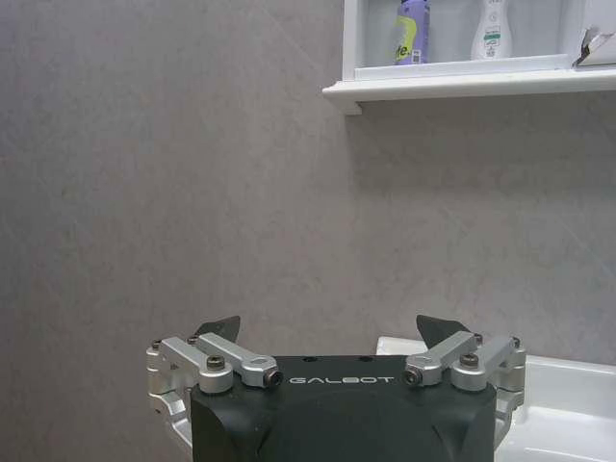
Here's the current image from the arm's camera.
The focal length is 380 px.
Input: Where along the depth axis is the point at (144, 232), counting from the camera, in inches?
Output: 30.3
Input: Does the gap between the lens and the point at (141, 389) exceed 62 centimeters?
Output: yes
